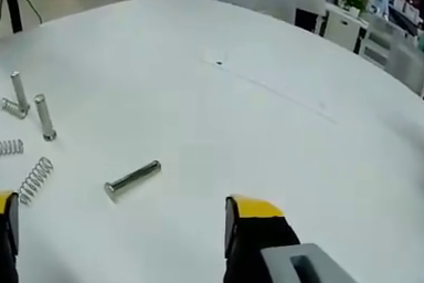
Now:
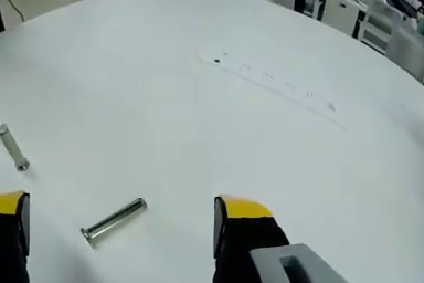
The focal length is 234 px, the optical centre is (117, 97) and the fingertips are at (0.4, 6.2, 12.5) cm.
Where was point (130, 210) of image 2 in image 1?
[147, 172]
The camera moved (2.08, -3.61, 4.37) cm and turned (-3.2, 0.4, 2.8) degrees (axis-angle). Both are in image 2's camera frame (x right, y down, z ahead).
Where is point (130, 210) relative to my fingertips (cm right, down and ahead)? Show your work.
Same point in image 1: (147, 172)
Lens distortion: too large to triangulate
Depth by eye ≈ 18.3 cm
Right of the camera ≈ 1.1 cm
Down from the camera ≈ 9.7 cm
Offset = (right, down, depth) - fingertips = (1.1, 9.7, 18.3) - (0.4, 6.2, 12.5) = (0.7, 3.5, 5.8) cm
Would closing now pinch that exact spot? no
